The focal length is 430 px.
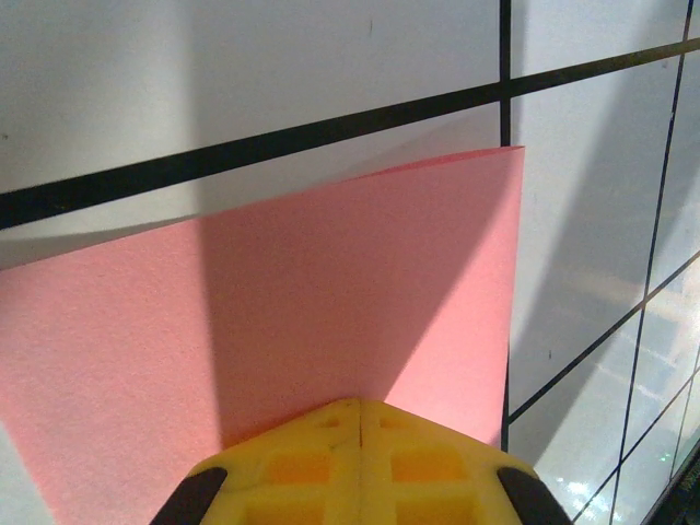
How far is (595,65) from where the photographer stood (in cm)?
11.7

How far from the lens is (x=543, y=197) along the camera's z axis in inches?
4.63

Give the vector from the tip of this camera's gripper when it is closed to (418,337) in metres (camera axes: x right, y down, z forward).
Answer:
(0.014, -0.018, 0.003)

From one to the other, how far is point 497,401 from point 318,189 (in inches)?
3.50

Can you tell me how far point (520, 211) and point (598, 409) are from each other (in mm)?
125

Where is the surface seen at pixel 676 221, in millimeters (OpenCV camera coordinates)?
(142, -19, 186)

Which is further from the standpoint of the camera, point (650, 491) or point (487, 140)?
point (650, 491)

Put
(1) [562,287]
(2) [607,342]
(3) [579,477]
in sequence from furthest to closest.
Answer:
(3) [579,477] > (2) [607,342] > (1) [562,287]

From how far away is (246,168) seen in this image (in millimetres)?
66

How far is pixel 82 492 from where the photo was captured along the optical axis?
0.064 metres

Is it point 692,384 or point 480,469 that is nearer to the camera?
point 480,469

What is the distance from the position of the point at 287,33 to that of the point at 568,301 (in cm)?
12.2

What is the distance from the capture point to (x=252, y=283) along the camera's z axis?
70mm

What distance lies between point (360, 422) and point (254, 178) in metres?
0.047

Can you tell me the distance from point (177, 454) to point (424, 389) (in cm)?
5.7

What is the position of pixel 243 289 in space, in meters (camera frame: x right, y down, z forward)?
(-0.017, 0.004, 0.070)

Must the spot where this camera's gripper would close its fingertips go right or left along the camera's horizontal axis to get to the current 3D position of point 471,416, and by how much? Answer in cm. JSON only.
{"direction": "right", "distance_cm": 3.3}

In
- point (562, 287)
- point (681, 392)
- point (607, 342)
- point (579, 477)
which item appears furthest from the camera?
point (681, 392)

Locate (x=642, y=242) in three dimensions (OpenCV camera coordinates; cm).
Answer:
(11.6, -0.9, 16.8)

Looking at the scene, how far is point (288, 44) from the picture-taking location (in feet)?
0.213

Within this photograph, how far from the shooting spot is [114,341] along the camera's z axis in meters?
0.061

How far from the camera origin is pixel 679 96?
0.155 metres

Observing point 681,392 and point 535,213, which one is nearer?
point 535,213

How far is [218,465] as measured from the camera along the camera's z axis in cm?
6.5

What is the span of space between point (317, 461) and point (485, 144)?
0.074m

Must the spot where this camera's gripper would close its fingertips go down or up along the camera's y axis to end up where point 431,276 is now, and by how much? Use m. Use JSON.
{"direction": "up", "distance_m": 0.032}

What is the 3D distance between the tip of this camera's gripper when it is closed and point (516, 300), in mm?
60
